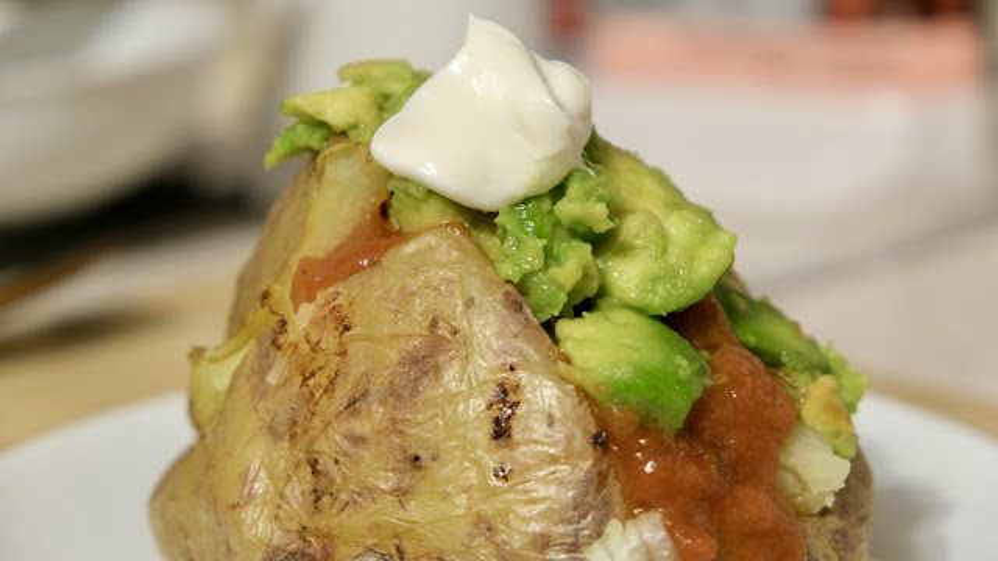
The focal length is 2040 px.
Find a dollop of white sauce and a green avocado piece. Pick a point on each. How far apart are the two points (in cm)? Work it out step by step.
Dollop of white sauce: at (490, 123), depth ≈ 23.4 cm
Green avocado piece: at (797, 365), depth ≈ 25.0 cm
Gap in the image plane ≈ 4.7 cm
Depth gap = 25.0 - 23.4 = 1.6 cm
Straight-line distance = sqrt(gap in the image plane^2 + depth gap^2) = sqrt(4.7^2 + 1.6^2) = 5.0 cm
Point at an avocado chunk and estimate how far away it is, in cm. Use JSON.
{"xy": [657, 239], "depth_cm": 23.7}
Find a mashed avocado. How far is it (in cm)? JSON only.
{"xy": [598, 267], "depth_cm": 23.7}
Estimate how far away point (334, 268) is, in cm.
24.5
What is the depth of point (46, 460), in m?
0.29
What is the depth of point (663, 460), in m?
0.23
